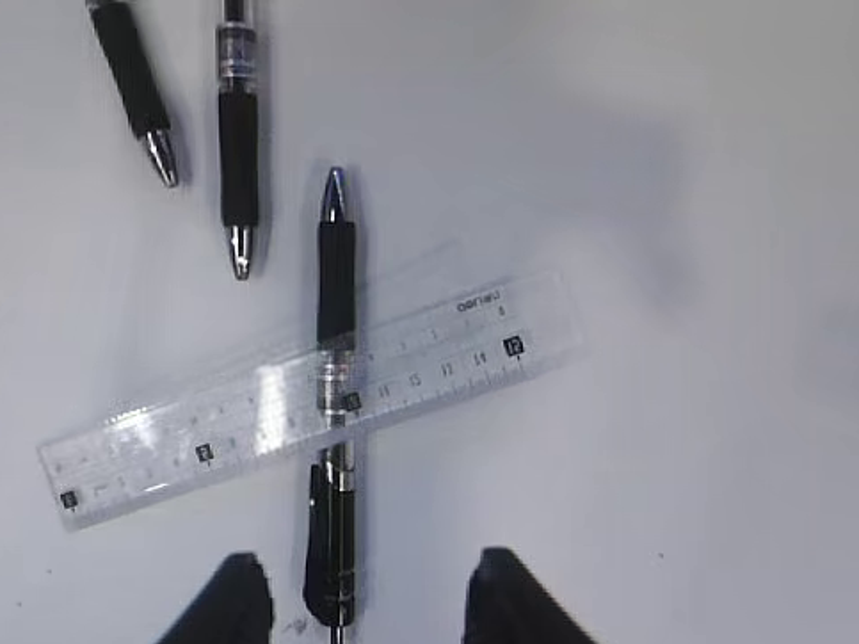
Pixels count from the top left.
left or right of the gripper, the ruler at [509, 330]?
right

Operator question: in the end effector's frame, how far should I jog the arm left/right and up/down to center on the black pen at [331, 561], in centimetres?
0.7 cm left, then 8.5 cm down

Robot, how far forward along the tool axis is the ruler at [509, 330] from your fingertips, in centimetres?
12.8 cm

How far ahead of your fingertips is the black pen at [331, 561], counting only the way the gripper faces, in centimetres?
12.3 cm

